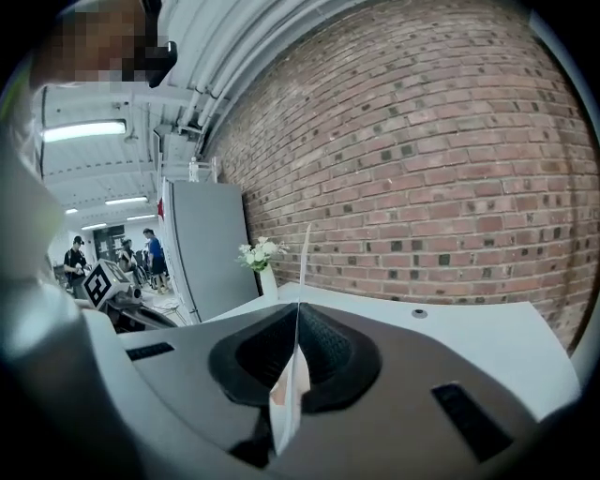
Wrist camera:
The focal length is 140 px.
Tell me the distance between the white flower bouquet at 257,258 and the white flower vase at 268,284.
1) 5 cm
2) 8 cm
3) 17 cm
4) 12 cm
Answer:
3
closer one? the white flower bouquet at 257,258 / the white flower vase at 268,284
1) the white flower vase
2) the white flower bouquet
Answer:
2
